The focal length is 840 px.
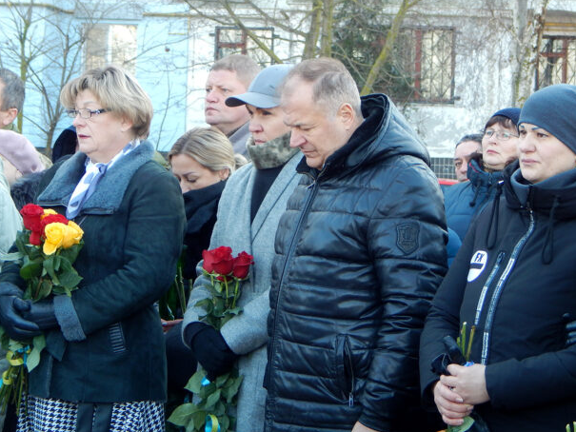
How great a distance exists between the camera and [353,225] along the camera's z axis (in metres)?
2.99

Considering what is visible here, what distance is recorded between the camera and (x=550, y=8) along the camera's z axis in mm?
20924

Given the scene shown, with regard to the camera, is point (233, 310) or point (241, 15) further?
point (241, 15)

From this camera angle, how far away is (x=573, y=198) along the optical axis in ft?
8.47

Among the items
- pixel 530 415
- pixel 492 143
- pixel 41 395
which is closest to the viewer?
pixel 530 415

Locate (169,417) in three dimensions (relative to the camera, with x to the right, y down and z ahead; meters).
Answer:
(-0.55, 0.93, 3.92)

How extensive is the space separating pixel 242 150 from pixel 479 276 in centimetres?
264

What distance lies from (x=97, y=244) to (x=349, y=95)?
4.02ft

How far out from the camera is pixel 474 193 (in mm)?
4875

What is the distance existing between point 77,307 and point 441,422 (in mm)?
1500

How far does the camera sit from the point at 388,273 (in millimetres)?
2910

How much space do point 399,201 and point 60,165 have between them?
199 centimetres

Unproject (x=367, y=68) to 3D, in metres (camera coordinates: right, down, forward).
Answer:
(1.76, -3.28, 18.79)

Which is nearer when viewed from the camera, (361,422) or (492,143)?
(361,422)

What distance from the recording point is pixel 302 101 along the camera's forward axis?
10.4 ft

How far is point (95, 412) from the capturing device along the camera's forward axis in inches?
137

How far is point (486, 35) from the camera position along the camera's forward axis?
17.9 metres

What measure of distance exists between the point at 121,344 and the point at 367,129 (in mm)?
1369

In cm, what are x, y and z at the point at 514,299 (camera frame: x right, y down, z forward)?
(70, 26, 261)

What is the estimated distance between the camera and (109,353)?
3.51 metres

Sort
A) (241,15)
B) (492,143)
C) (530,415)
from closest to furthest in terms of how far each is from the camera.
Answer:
(530,415) < (492,143) < (241,15)

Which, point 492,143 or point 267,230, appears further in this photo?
point 492,143

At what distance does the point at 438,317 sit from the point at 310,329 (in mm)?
456
